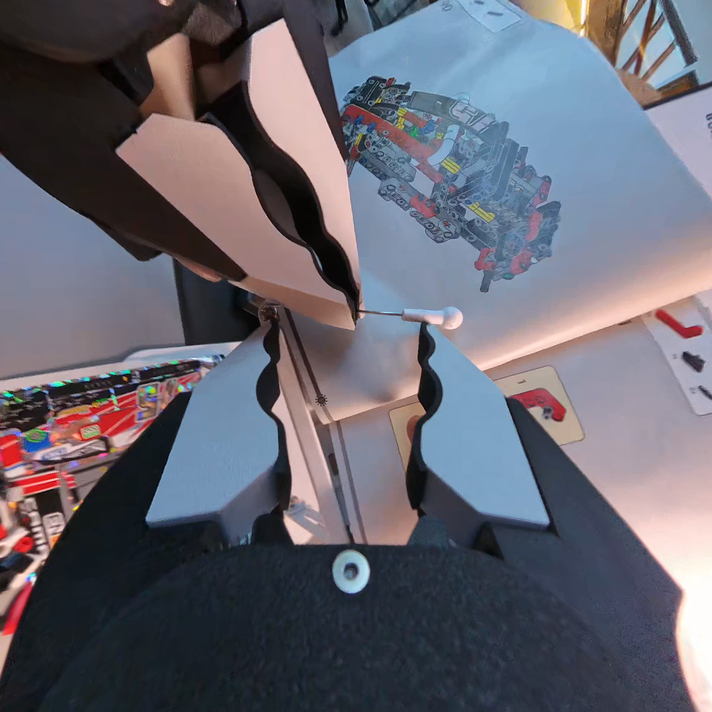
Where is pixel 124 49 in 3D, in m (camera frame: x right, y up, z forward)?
(-0.048, 0.064, 0.064)

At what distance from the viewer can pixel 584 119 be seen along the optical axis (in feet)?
0.47

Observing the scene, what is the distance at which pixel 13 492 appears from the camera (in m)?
0.18

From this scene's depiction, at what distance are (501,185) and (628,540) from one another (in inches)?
5.83

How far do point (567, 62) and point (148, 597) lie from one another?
24.8 cm

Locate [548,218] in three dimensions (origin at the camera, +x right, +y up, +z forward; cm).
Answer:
(8.7, 6.2, 14.2)

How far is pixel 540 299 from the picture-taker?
5.56 inches

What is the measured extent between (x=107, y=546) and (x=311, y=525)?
10.20 inches

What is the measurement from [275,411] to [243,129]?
29.8cm

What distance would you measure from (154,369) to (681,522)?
34.1cm

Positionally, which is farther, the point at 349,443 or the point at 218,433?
the point at 349,443

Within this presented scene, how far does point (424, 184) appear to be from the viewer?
159 millimetres

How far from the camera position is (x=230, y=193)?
87 mm

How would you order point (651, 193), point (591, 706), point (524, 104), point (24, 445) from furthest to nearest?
point (24, 445), point (524, 104), point (651, 193), point (591, 706)

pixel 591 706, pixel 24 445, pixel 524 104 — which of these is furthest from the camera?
pixel 24 445

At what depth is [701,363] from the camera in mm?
147

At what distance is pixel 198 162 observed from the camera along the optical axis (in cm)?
8.0

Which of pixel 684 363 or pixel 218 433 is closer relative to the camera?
pixel 218 433

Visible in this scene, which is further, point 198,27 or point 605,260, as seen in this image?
point 605,260

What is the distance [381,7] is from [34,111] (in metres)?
6.05

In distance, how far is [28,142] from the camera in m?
0.06

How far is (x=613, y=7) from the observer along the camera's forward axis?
127.05 inches

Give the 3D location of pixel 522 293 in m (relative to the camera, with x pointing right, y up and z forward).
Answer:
(0.075, 0.029, 0.143)
